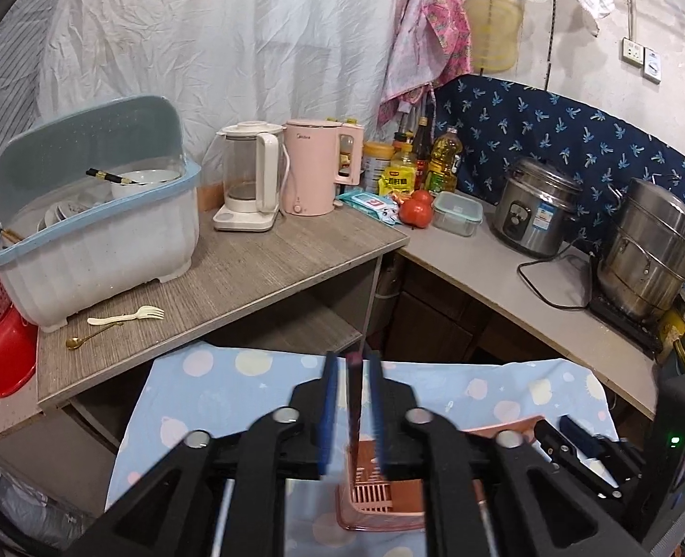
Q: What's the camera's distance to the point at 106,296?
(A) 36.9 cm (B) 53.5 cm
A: (A)
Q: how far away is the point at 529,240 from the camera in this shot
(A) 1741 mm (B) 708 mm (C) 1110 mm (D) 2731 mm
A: (B)
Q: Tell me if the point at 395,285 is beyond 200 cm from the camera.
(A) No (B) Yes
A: (A)
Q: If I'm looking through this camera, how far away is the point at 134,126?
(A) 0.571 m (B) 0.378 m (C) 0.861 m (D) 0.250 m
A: (B)
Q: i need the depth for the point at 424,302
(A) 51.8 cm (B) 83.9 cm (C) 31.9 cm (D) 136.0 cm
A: (B)
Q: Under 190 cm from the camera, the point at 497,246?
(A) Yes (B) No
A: (A)
